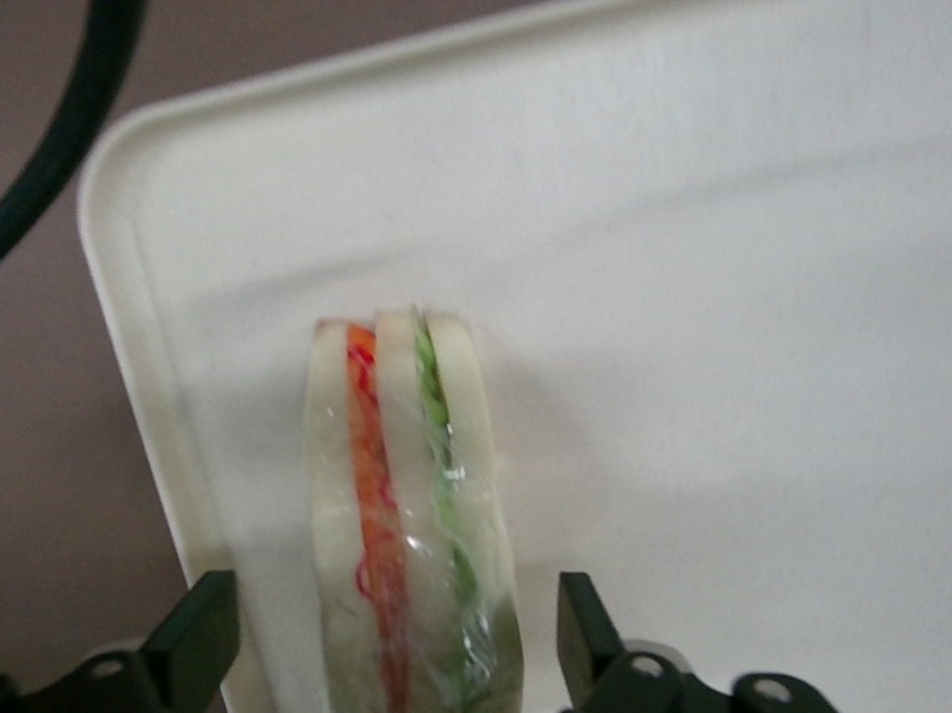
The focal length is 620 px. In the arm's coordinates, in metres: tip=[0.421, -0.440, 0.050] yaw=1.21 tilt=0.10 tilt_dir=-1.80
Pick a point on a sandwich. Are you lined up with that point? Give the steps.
Sandwich: at (409, 540)
Where the gripper would land: (402, 586)
Gap right in the picture ≈ 0.006 m
Gap up in the picture ≈ 0.021 m
Picture right, in the arm's axes = (cos(yaw), sin(yaw)) = (cos(1.21), sin(1.21)) = (0.353, 0.936)
Picture up, in the arm's axes = (-sin(yaw), cos(yaw)) = (-0.936, 0.353)
Move = gap right · picture right + gap up · picture up = 0.006 · (0.353, 0.936) + 0.021 · (-0.936, 0.353) = (-0.018, 0.013) m
New position = tip + move = (0.421, -0.440) + (-0.018, 0.013) = (0.403, -0.427) m
Distance to move = √((-0.018)² + 0.013²) = 0.022 m
Lined up (within 0.02 m)? 0.022 ≥ 0.02, so no
